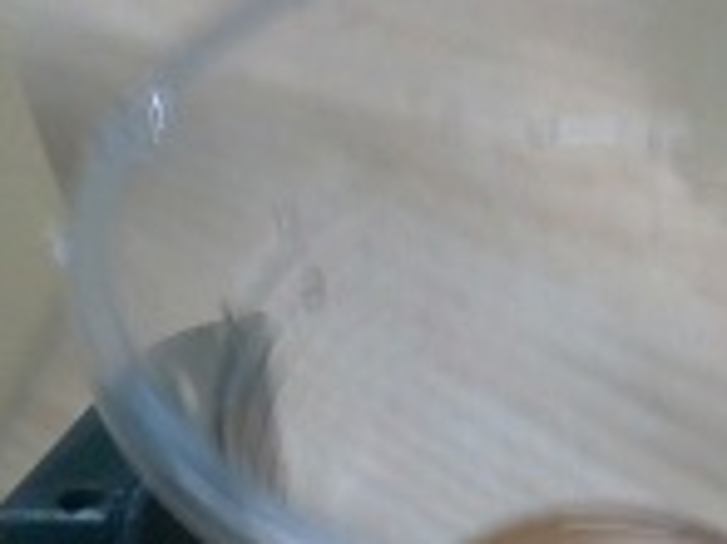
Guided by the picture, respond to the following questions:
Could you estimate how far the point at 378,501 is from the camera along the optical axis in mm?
153

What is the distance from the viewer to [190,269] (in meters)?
0.121

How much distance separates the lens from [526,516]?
15.3 centimetres

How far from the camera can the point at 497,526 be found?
0.496 feet

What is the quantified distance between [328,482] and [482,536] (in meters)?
0.023

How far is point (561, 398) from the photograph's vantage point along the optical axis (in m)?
0.164

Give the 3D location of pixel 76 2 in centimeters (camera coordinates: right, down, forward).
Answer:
(-7.8, -7.4, 31.3)

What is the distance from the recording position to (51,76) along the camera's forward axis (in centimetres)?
28.3

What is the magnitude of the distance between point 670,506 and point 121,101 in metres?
0.172

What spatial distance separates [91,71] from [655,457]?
18.4 cm

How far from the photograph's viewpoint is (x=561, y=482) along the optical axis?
0.157m

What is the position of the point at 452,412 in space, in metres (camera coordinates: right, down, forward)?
(0.014, 0.022, 0.163)

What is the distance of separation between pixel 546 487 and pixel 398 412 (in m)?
0.025

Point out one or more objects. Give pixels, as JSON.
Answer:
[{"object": "clear plastic cup", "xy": [665, 472]}]

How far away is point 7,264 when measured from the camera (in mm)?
196
